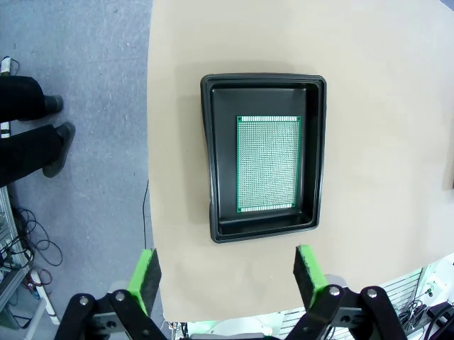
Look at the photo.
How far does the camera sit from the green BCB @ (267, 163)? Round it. 31 centimeters.
